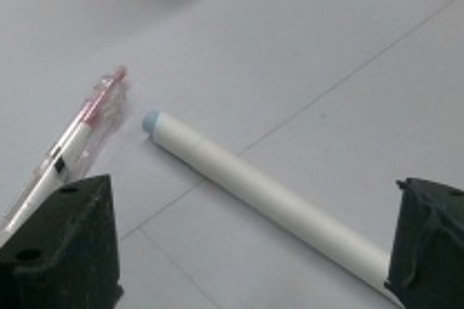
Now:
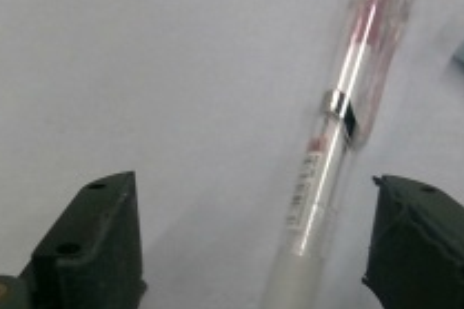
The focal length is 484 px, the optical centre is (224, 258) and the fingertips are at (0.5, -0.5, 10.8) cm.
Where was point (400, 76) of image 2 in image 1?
[114, 146]
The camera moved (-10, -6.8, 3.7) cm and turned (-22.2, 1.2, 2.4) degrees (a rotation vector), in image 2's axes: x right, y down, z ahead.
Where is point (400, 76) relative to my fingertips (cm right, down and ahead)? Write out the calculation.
Same point in image 1: (114, 146)
Lens distortion: small
Corrected for the turn = (114, 146) rotated by (22.2, -1.2, -2.4) degrees = (71, -79)
Disparity in x = 71 - 400 = -329 px
Pixels from centre = 71 - 224 = -153 px
Depth = (focal length * move right - pixels from centre * move ahead) / disparity = (484 * (-10) - (-153) * 3.7) / (-329) = (-4840 - (-566.1)) / (-329) = -4273.9 / (-329) = 13.0 cm
Right of the camera = (x - centre x) * depth / focal length = (400 - 224) * 13.0 / 484 = 4.7 cm
Down from the camera = (y - centre y) * depth / focal length = (76 - 258) * 13.0 / 484 = -4.9 cm
Offset = (right, down, depth) - fingertips = (4.7, -4.9, 13.0) - (0.5, -0.5, 10.8) = (4.2, -4.4, 2.2) cm
If I closed now, would that point be between the fingertips? no
